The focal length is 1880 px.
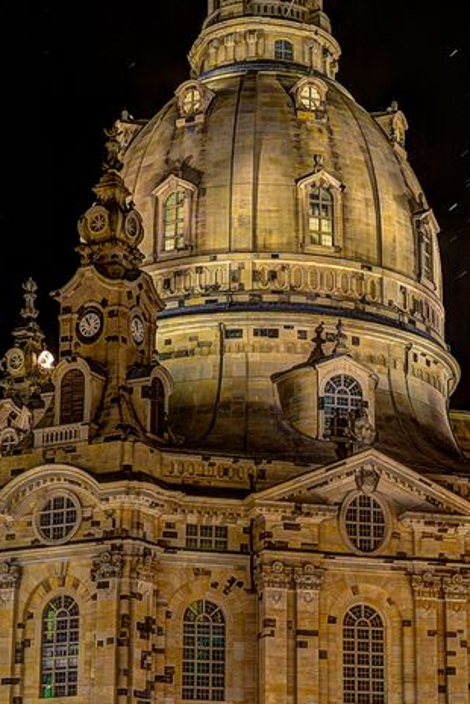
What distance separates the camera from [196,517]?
250 ft

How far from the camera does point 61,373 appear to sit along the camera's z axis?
259 ft

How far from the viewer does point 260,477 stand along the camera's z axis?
7801cm

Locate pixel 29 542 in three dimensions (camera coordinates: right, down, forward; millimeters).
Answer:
(-8243, 7682, 75803)

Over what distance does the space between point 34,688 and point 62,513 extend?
22.8ft

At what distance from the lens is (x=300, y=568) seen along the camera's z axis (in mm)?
75185

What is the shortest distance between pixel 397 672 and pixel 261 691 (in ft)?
20.2

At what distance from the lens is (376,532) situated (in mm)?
77329

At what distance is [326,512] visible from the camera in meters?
76.3

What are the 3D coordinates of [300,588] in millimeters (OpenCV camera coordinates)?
(2639, 9463, 75132)

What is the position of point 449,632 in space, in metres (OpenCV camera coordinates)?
(8.79, 11.50, 76.85)

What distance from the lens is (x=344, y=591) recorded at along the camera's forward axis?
76.5 meters

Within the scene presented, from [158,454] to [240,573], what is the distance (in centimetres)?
584

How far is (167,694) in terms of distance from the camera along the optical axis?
73893mm

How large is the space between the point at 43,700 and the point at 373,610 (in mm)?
13817

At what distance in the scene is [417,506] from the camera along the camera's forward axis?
3052 inches

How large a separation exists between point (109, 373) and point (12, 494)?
259 inches

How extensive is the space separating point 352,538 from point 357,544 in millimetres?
310
